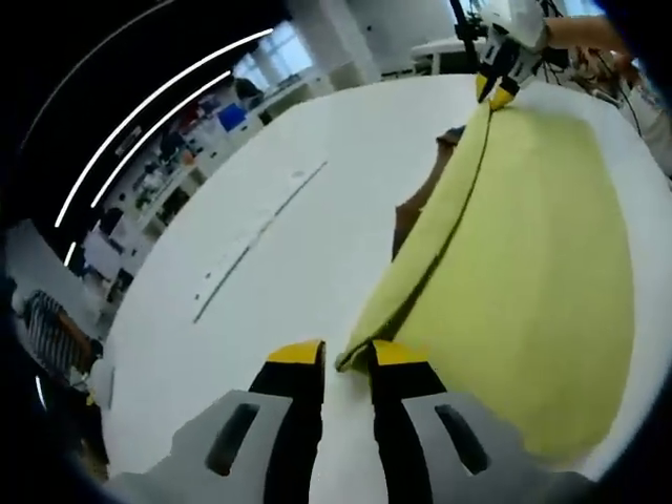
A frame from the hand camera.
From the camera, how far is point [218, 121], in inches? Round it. Around 66 inches
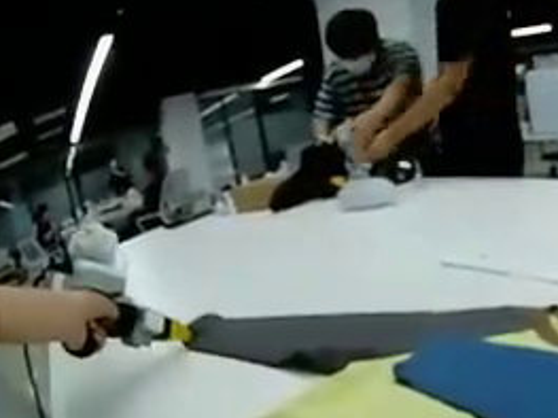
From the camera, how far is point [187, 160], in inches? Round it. Around 206 inches
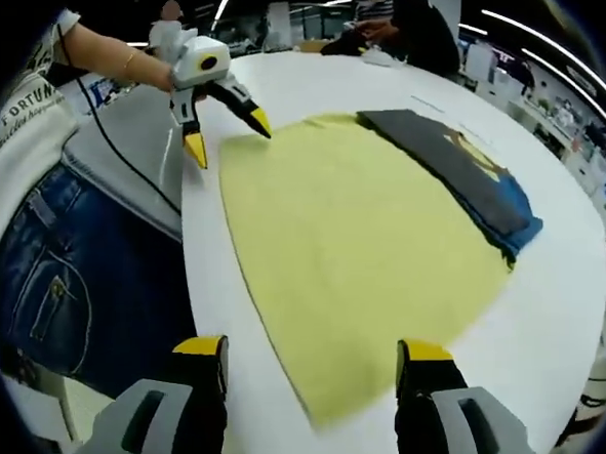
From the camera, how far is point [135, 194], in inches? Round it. Around 7 inches
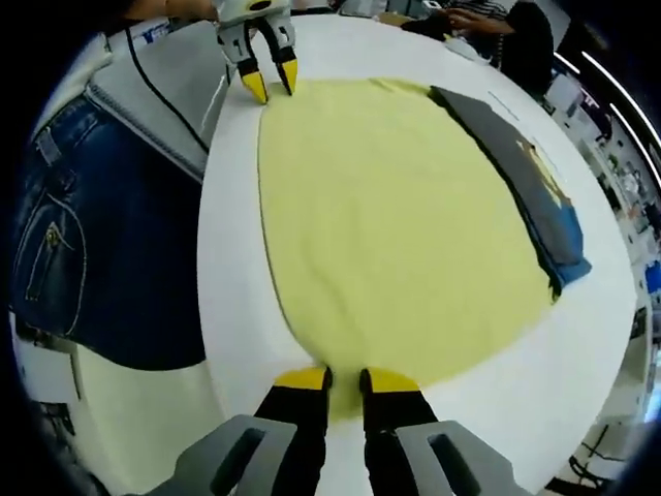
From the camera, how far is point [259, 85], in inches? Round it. Around 7 inches
